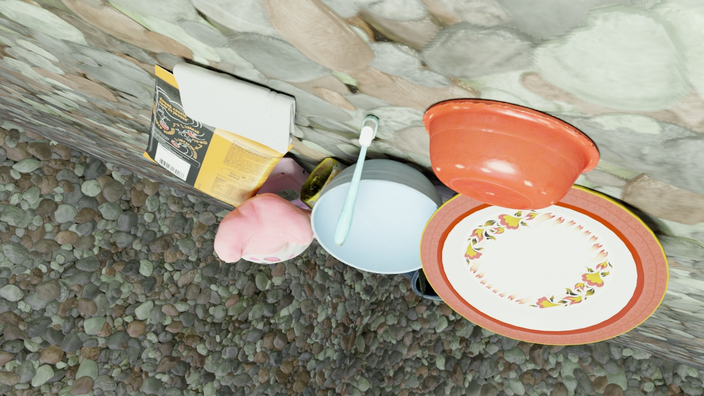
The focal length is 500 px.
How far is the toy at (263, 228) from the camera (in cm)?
70.1
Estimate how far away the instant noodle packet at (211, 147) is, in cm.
62.1
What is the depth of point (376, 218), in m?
0.532
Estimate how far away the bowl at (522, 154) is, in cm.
37.7
